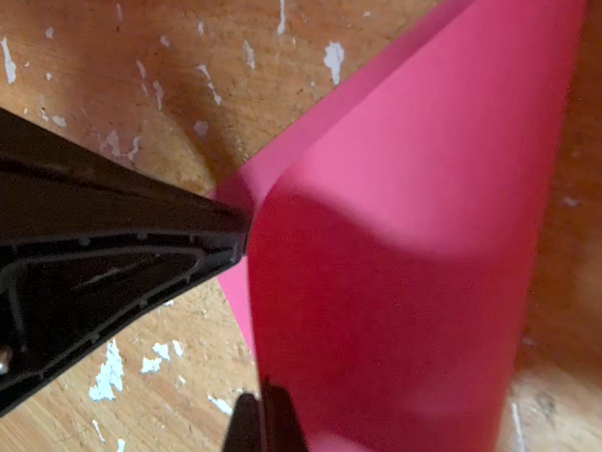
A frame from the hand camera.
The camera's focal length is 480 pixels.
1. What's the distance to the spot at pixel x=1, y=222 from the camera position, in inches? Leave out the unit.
3.8
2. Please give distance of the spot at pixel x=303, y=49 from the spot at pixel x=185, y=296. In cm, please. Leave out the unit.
9.4
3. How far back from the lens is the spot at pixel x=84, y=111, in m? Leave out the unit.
0.180
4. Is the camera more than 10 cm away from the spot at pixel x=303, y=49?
Yes
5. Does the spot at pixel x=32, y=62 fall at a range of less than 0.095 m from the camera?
No
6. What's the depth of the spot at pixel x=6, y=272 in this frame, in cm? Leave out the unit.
10.3
